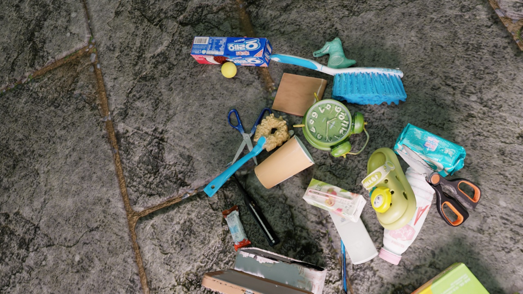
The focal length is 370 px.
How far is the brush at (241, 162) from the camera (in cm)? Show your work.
Opposite edges: (203, 190), (287, 127)
Actual size across the line of sight ≈ 23.9 cm
Size in pixels = √((287 − 203)² + (190 − 127)²) = 105 px
Depth = focal length × actual size / size in pixels = 370 × 23.9 / 105 = 84.2 cm
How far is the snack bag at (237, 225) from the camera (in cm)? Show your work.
Opposite edges: (229, 208), (243, 247)
Actual size across the line of sight ≈ 9.5 cm
Size in pixels = √((243 − 229)² + (247 − 208)²) = 41 px
Depth = focal length × actual size / size in pixels = 370 × 9.5 / 41 = 85.7 cm
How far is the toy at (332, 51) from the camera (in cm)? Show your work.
Opposite edges: (327, 41), (346, 67)
Actual size across the line of sight ≈ 7.8 cm
Size in pixels = √((346 − 327)² + (67 − 41)²) = 32 px
Depth = focal length × actual size / size in pixels = 370 × 7.8 / 32 = 90.2 cm
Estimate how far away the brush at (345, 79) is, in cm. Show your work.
Opposite edges: (269, 57), (403, 75)
Actual size across the line of sight ≈ 31.0 cm
Size in pixels = √((403 − 269)² + (75 − 57)²) = 135 px
Depth = focal length × actual size / size in pixels = 370 × 31.0 / 135 = 85.0 cm
